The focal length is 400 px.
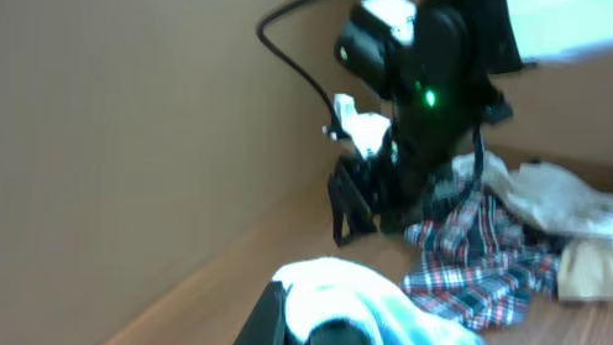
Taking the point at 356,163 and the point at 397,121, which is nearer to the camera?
the point at 397,121

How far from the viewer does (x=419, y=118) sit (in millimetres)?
287

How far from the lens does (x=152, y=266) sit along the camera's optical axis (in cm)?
61.5

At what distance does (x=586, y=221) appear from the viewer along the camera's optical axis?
1.646ft

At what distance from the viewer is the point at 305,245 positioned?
67.6cm

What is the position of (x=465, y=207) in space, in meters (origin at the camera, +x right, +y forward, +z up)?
(0.227, 0.576, -0.049)

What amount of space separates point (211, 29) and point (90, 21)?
167 millimetres

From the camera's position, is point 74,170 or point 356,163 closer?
point 356,163

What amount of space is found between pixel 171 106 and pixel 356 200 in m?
0.343

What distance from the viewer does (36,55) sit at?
0.427 meters

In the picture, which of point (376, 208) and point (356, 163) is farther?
point (356, 163)

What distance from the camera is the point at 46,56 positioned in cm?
43.4

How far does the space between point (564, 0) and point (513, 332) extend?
41.3 centimetres

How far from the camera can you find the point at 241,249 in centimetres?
70.2

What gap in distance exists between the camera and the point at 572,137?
0.711 m

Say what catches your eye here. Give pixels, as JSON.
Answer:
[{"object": "cloth", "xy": [402, 314]}]

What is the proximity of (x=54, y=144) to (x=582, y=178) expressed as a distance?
786 mm

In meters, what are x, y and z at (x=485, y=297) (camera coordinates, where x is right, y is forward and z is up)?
(0.214, 0.486, -0.150)
